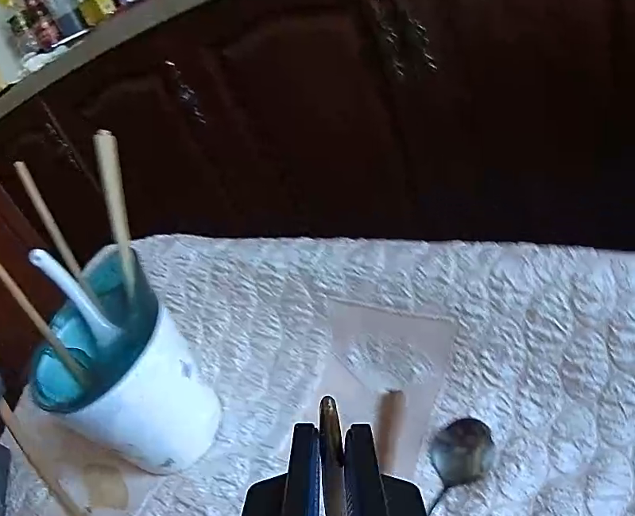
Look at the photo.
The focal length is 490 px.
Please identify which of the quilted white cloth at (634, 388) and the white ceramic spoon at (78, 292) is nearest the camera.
quilted white cloth
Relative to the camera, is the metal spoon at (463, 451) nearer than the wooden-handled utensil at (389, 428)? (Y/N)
Y
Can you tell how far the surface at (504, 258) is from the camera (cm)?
31.4
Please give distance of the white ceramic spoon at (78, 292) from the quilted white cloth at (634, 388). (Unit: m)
0.392
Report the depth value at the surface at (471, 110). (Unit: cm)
75.7
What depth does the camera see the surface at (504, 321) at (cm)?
30.2
